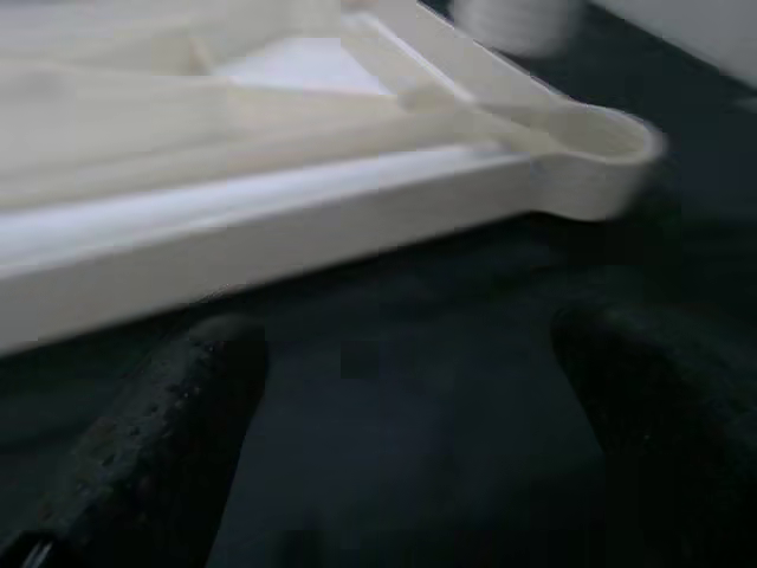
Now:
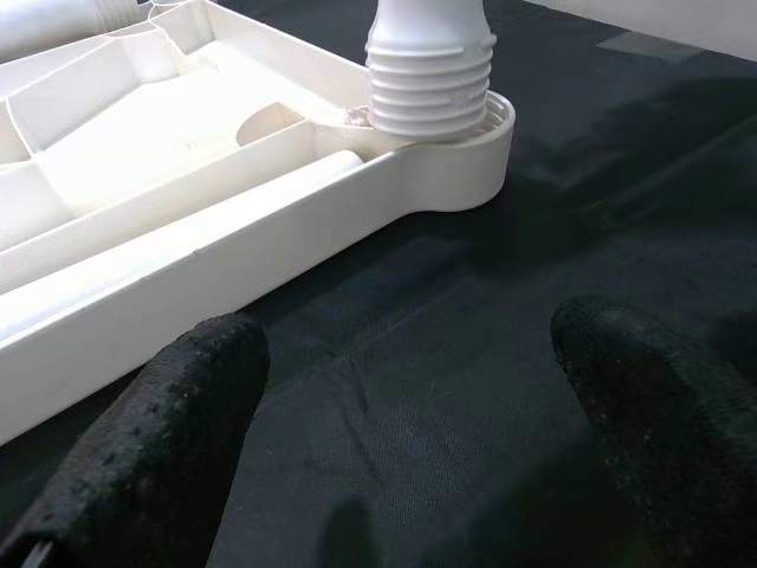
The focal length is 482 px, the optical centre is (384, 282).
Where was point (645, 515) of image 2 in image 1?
on the gripper
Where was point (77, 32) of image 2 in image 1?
out of view
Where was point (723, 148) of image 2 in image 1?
out of view
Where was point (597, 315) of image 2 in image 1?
on the gripper
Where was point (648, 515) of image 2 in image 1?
on the gripper
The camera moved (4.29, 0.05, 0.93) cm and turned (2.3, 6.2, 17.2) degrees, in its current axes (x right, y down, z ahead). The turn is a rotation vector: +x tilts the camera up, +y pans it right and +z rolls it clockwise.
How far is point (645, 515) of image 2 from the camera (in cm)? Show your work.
In image 1: it moves with the camera, so can't triangulate
Depth ~ 7.4 cm
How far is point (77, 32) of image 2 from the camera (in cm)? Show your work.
In image 1: out of view, so can't triangulate
Depth ~ 35.9 cm
